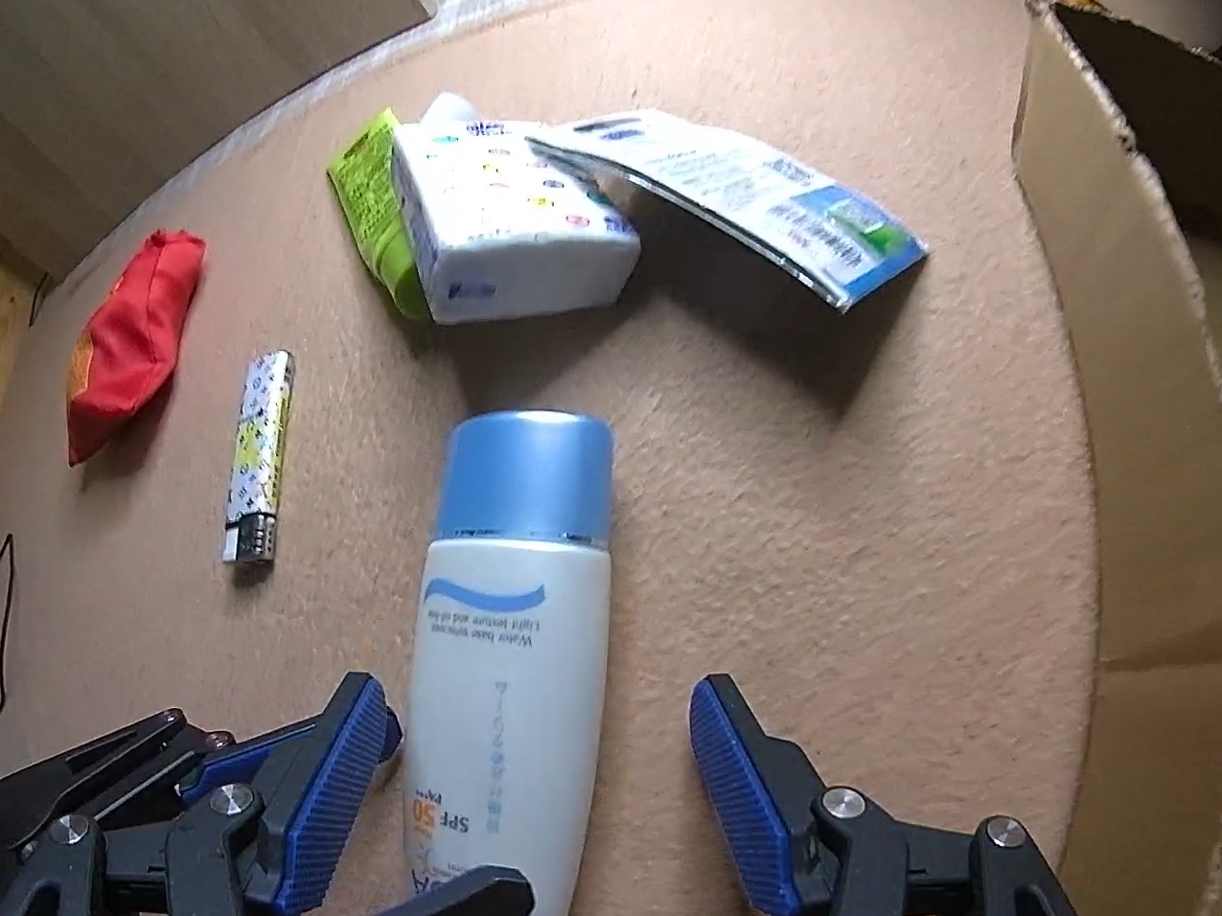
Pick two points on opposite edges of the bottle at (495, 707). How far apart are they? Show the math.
Actual size ≈ 4.2 cm
Endpoints: (409, 699), (600, 718)
Size in pixels = √((600 − 409)² + (718 − 699)²) = 192 px
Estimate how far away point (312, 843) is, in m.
0.075
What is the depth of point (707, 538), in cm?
13.3
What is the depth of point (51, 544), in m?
0.303
